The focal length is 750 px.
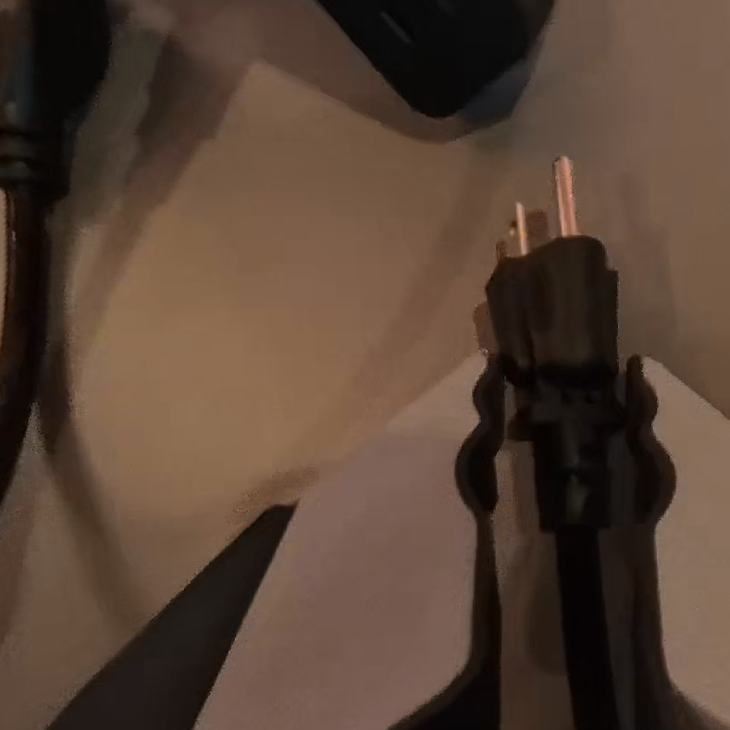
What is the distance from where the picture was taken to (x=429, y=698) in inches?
2.69

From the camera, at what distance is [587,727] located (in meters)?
0.132

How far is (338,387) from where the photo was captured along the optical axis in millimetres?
183

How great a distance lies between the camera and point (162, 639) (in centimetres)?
8.2

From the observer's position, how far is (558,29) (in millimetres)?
187

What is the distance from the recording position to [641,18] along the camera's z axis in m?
0.178
